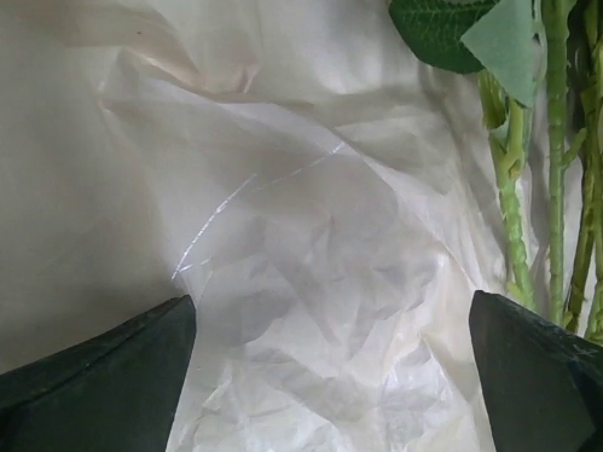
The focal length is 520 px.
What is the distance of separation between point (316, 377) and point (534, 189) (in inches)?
4.33

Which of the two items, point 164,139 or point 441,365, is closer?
point 164,139

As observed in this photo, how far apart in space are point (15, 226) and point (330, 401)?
110 mm

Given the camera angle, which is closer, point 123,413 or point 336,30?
point 123,413

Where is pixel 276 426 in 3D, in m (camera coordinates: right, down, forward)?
(-0.008, 0.066, 0.169)

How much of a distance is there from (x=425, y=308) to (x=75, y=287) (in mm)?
115

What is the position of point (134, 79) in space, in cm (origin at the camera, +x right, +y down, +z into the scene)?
(-4.2, -3.7, 13.5)

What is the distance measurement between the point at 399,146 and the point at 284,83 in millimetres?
44

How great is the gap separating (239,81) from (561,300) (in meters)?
0.16

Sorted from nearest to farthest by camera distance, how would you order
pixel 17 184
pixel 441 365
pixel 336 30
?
pixel 17 184
pixel 336 30
pixel 441 365

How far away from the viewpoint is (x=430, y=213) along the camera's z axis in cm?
17.8

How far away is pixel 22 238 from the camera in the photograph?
5.23 inches

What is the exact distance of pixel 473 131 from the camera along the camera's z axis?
0.18m

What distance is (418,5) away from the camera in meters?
0.14

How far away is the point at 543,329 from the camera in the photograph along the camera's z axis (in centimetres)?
10.4

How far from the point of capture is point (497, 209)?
191 mm

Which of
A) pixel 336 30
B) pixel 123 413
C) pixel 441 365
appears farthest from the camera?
pixel 441 365

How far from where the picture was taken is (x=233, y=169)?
149mm

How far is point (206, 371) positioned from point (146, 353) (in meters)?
0.04

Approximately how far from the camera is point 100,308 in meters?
0.14

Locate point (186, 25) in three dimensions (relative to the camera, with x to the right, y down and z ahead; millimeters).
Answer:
(-29, -51, 136)

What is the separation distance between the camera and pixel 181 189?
145mm
